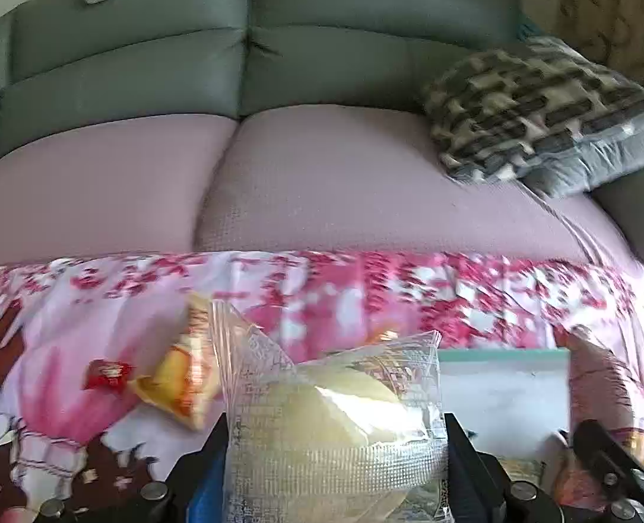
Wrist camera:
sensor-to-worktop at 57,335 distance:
0.270 m
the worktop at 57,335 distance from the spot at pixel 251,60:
0.794 m
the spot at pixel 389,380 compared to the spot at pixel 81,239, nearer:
the spot at pixel 389,380
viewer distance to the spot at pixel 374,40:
0.807 m
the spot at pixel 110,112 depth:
0.753 m
